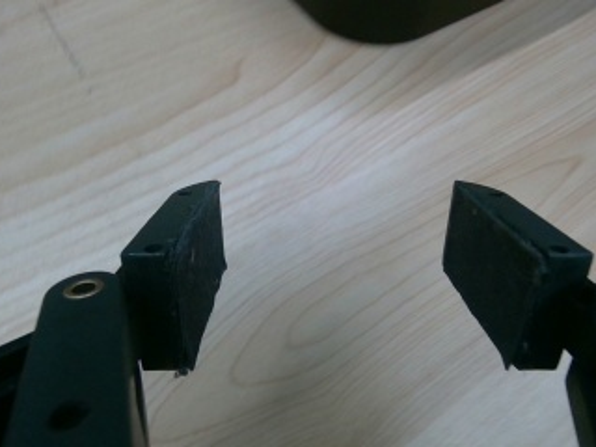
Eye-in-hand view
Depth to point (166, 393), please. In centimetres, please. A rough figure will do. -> 13 cm
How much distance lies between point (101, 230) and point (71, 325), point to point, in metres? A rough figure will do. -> 0.10 m
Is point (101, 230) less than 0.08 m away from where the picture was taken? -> nope
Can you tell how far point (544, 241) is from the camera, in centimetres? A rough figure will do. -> 8 cm
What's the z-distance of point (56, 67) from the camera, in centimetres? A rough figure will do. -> 20 cm
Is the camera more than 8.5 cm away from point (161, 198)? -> yep
